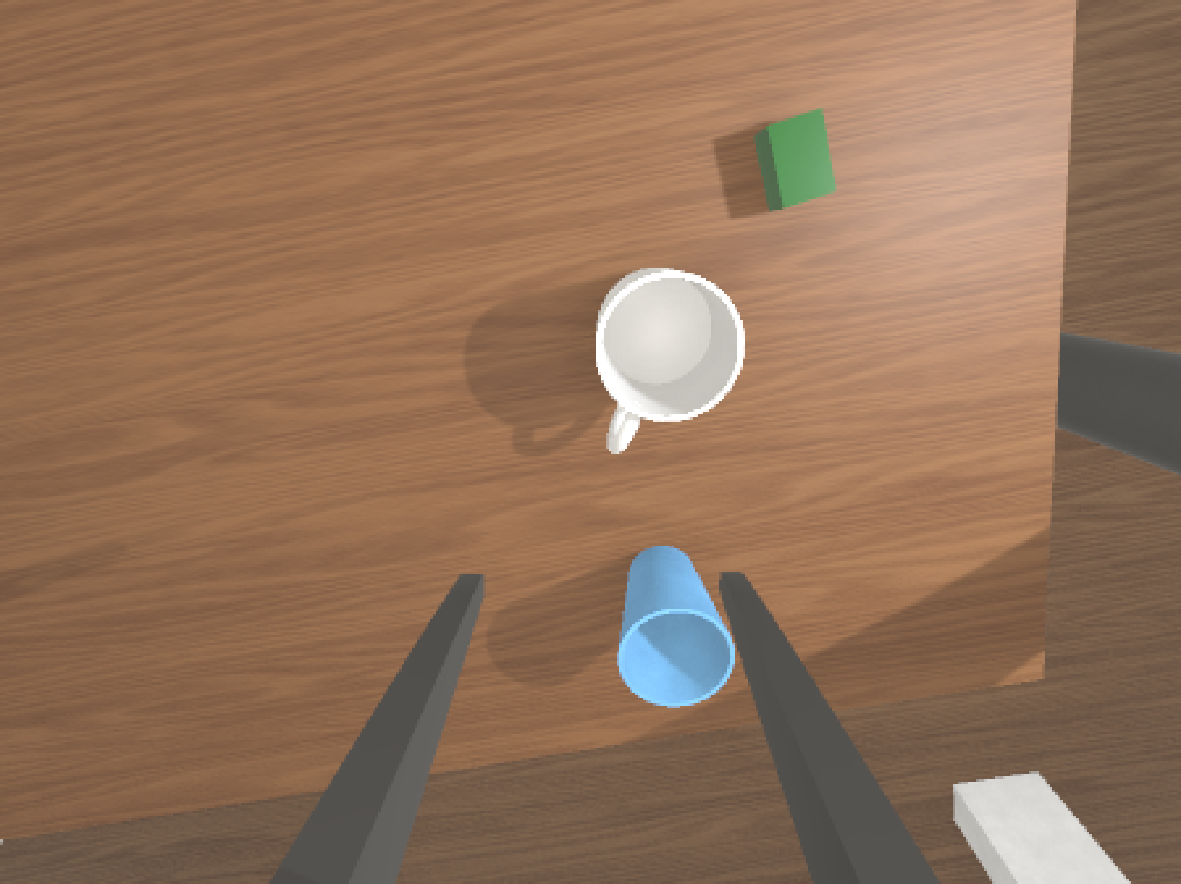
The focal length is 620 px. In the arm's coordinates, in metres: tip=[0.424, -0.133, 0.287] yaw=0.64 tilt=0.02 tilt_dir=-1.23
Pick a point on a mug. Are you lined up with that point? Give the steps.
Mug: pixel (665, 350)
Going straight down, the gripper lands at: (603, 371)
Gap right in the image ≈ 0.043 m
Gap up in the image ≈ 0.016 m
Image right, in the arm's axes = (cos(yaw), sin(yaw)) = (cos(0.64), sin(0.64)) = (0.802, 0.597)
Image up, in the arm's axes = (-sin(yaw), cos(yaw)) = (-0.597, 0.802)
Move = gap right * image right + gap up * image up = 0.043 * (0.802, 0.597) + 0.016 * (-0.597, 0.802) = (0.025, 0.039) m
New position = tip + move = (0.424, -0.133) + (0.025, 0.039) = (0.449, -0.094) m
Distance to move = sqrt(0.025^2 + 0.039^2) = 0.046 m
Lined up (within 0.02 m)? 0.046 >= 0.02, so no
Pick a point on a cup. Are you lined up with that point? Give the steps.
Cup: pixel (678, 641)
Going straight down, the gripper lands at: (603, 371)
Gap right in the image ≈ 0.055 m
Gap up in the image ≈ -0.188 m
Image right, in the arm's axes = (cos(yaw), sin(yaw)) = (cos(0.64), sin(0.64)) = (0.802, 0.597)
Image up, in the arm's axes = (-sin(yaw), cos(yaw)) = (-0.597, 0.802)
Move = gap right * image right + gap up * image up = 0.055 * (0.802, 0.597) + (-0.188) * (-0.597, 0.802) = (0.156, -0.118) m
New position = tip + move = (0.424, -0.133) + (0.156, -0.118) = (0.580, -0.251) m
Distance to move = sqrt(0.156^2 + (-0.118)^2) = 0.196 m
Lined up (within 0.02 m)? 0.196 >= 0.02, so no
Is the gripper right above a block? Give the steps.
Block: pixel (796, 161)
Going straight down, the gripper lands at: (603, 371)
Gap right in the image ≈ 0.114 m
Gap up in the image ≈ 0.131 m
Image right, in the arm's axes = (cos(yaw), sin(yaw)) = (cos(0.64), sin(0.64)) = (0.802, 0.597)
Image up, in the arm's axes = (-sin(yaw), cos(yaw)) = (-0.597, 0.802)
Move = gap right * image right + gap up * image up = 0.114 * (0.802, 0.597) + 0.131 * (-0.597, 0.802) = (0.013, 0.173) m
New position = tip + move = (0.424, -0.133) + (0.013, 0.173) = (0.437, 0.040) m
Distance to move = sqrt(0.013^2 + 0.173^2) = 0.173 m
Lined up (within 0.02 m)? 0.173 >= 0.02, so no
